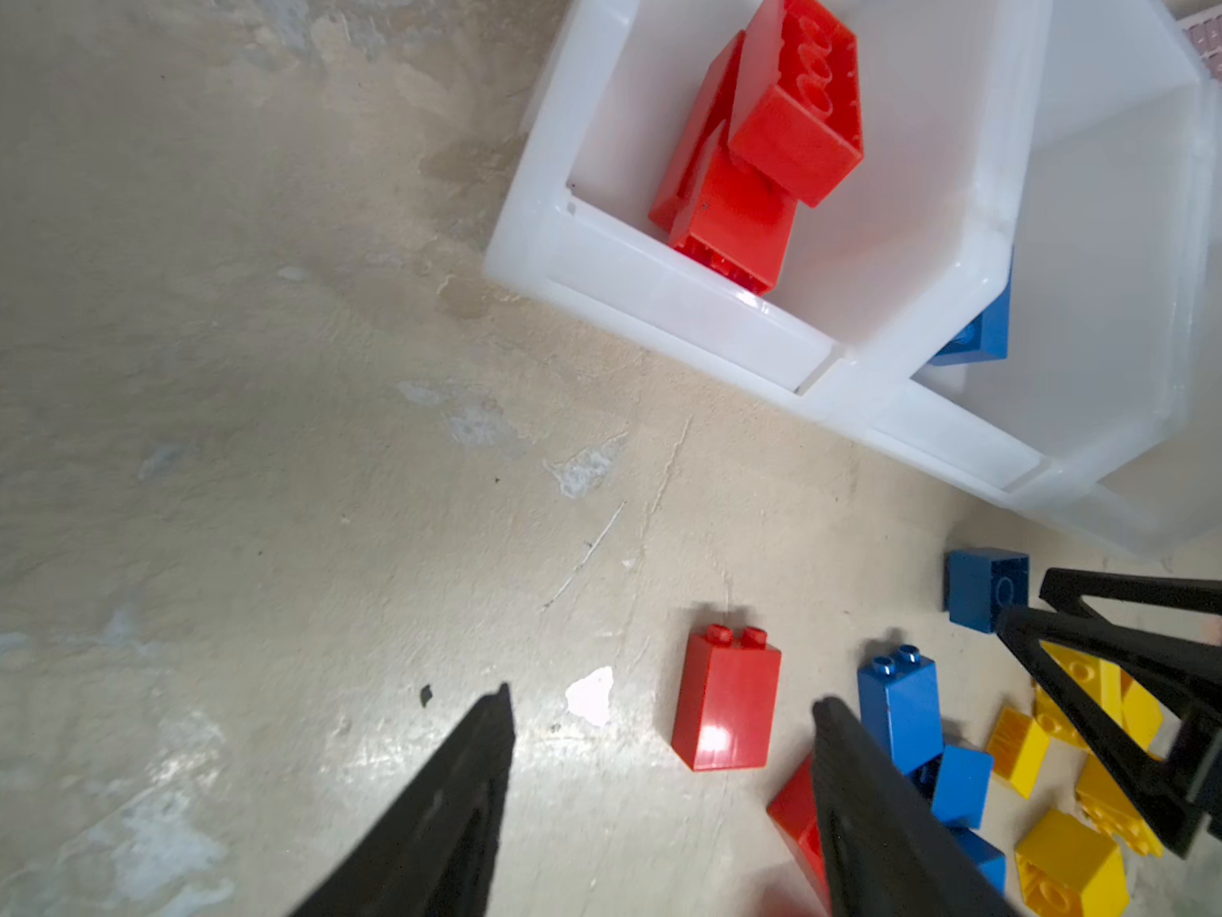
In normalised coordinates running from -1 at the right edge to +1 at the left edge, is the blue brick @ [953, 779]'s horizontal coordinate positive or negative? negative
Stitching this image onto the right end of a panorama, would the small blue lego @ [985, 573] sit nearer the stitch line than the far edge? no
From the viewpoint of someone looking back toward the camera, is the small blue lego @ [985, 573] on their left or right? left
